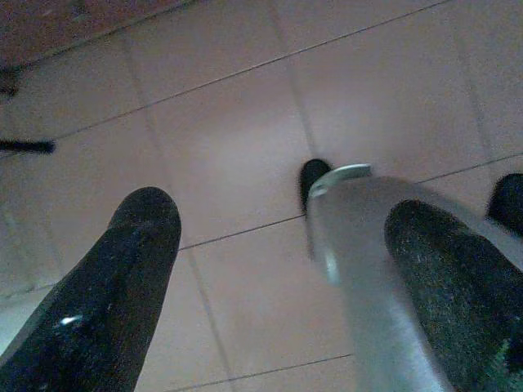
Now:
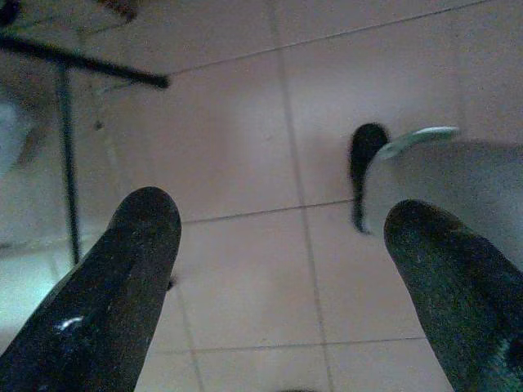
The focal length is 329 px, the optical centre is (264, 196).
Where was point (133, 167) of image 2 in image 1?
[31, 231]
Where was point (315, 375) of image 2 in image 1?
out of view
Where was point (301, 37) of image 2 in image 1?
[167, 92]
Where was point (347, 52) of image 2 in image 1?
[208, 100]
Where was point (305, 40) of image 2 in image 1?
[170, 94]
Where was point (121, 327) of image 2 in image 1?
on the gripper
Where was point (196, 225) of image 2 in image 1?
hidden
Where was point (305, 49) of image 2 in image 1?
[171, 102]
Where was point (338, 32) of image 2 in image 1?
[198, 84]
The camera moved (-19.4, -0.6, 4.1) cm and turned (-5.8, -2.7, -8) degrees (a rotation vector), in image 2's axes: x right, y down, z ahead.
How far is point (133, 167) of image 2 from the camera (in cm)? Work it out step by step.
Match in image 1: (31, 231)
Lens distortion: small
Corrected for the turn = (31, 231) rotated by (5.8, 2.7, 8) degrees = (53, 166)
Shift in x = 53 - 133 = -80 px
Pixels from centre = 53 - 264 = -211 px
Depth = (focal length * move right - pixels from centre * move ahead) / shift = (329 * (-19.4) - (-211) * 4.1) / (-80) = (-6382.6 - (-865.1)) / (-80) = -5517.5 / (-80) = 69.0 cm
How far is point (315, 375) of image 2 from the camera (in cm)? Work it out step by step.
Match in image 1: out of view, so can't triangulate
Estimated depth ≈ 70.1 cm
